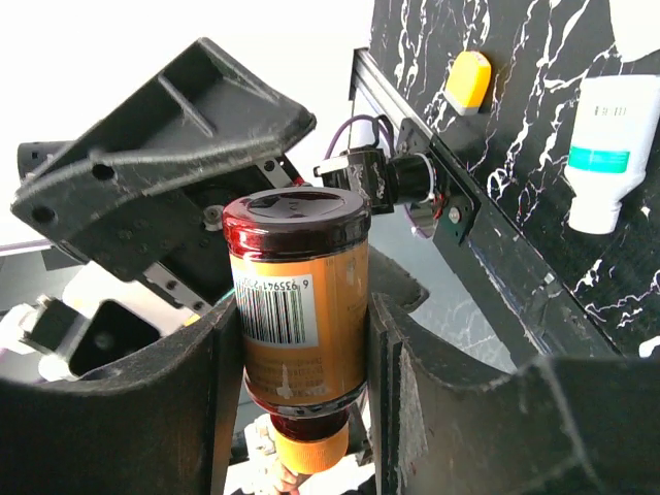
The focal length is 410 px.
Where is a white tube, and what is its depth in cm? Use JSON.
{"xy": [617, 113], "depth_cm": 23.9}
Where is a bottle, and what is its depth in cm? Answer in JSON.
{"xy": [296, 239], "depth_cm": 10.5}
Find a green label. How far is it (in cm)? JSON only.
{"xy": [605, 162], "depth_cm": 25.1}
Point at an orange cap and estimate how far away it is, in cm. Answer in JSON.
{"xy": [305, 458], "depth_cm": 13.4}
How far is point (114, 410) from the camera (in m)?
0.050
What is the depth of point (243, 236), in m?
0.109
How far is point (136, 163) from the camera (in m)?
0.143
